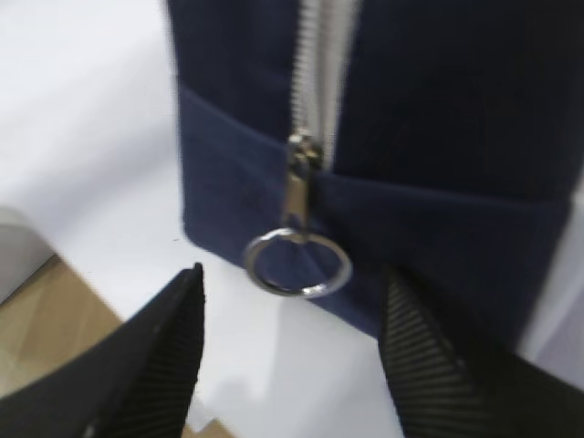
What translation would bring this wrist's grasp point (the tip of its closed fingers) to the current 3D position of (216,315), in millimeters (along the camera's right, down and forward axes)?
(-36, 28, 93)

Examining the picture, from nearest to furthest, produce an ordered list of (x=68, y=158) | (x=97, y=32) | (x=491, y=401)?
(x=491, y=401), (x=68, y=158), (x=97, y=32)

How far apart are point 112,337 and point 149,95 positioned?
0.899ft

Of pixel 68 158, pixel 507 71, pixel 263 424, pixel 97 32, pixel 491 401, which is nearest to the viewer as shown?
pixel 491 401

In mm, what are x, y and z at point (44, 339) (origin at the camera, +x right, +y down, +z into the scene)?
(-604, 332, 1092)

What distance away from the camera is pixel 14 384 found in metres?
1.021

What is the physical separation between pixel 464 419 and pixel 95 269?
0.723 ft

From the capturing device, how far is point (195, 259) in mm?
239

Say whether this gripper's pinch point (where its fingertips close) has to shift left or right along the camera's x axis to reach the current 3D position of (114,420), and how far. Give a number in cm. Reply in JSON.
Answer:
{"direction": "left", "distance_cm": 2.4}

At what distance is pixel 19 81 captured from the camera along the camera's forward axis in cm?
36.7

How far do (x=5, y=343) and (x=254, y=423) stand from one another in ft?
3.883

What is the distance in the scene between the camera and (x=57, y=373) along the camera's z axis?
2.85 inches

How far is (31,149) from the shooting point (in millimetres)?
305

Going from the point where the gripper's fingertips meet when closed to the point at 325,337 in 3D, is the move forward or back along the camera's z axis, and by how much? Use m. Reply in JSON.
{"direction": "forward", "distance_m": 0.077}

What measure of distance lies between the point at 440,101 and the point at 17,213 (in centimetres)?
26.8

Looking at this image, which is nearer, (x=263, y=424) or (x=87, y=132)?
(x=263, y=424)

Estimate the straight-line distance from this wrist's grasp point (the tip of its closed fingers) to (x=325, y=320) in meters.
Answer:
0.088

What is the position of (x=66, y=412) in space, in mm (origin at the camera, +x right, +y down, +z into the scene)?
(-31, 28, 61)

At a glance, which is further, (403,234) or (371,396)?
(371,396)

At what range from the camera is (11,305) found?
3.857 ft

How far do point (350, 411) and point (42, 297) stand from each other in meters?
1.219

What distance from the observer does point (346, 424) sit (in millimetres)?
173

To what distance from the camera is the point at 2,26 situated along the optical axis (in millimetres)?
459

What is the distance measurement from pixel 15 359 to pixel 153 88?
3.382 feet

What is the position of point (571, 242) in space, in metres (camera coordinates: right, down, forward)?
(0.128, 0.018, 0.209)

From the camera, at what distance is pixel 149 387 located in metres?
0.078
